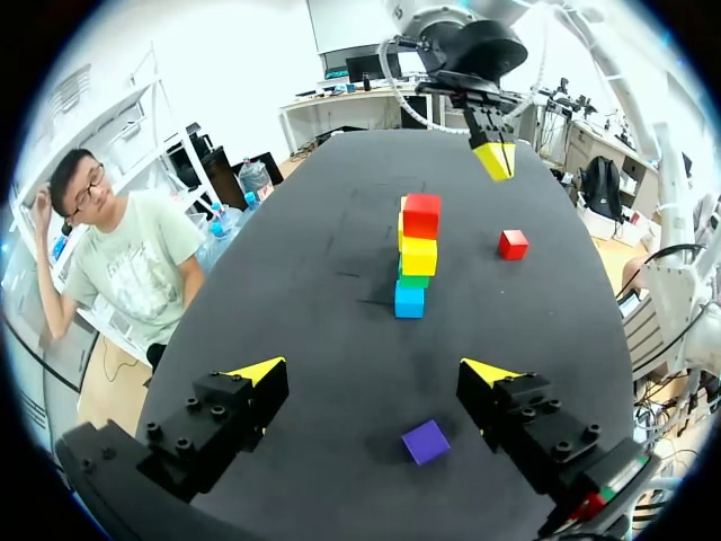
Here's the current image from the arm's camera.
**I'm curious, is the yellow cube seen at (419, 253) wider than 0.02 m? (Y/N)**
Y

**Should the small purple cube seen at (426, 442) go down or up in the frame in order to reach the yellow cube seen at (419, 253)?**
Up

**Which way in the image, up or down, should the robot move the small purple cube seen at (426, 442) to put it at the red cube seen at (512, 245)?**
Up

